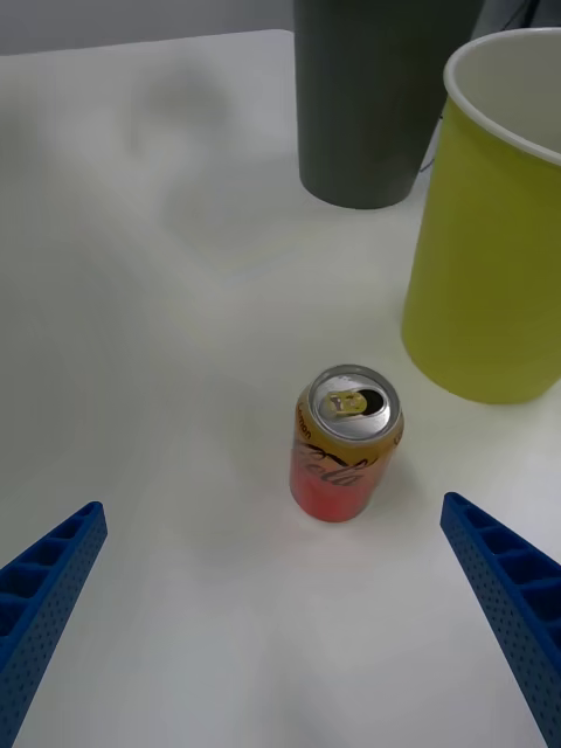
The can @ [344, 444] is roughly 2.4in across.
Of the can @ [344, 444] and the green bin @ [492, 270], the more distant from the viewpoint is the green bin.
